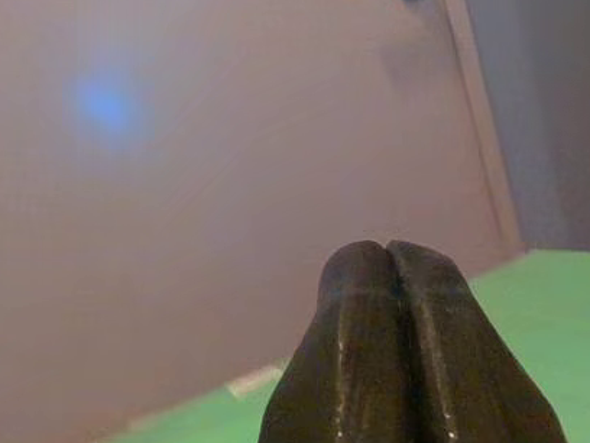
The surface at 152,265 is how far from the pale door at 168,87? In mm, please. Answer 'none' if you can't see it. about 257 mm
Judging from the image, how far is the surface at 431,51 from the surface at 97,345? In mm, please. about 679 mm
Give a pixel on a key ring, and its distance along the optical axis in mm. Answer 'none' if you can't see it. none
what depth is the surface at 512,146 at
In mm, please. about 974 mm
